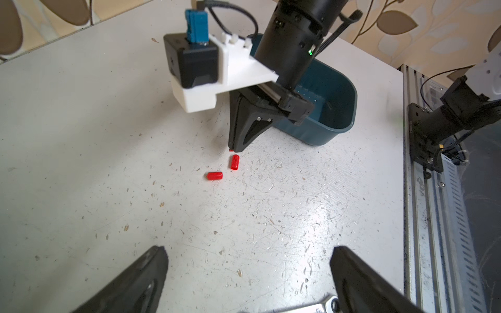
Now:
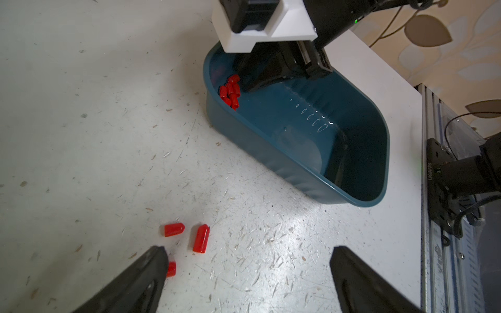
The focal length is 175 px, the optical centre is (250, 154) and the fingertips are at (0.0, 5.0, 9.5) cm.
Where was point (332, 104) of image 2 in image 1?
[315, 82]
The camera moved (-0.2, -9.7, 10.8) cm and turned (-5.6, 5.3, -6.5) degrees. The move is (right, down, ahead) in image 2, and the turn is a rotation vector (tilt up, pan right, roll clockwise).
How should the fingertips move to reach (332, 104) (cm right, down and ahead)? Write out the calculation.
In image 1: (315, 82)
Lens distortion: small, but non-square pixels can throw off triangulation
Depth ≈ 28.1 cm
Right of the camera ≈ 13.2 cm
Down from the camera ≈ -7.5 cm
Offset = (right, down, depth) - fingertips = (13.2, -7.5, 28.1) - (0.0, 5.0, 9.5) = (13.2, -12.5, 18.6) cm
Would closing now pinch that exact spot? no
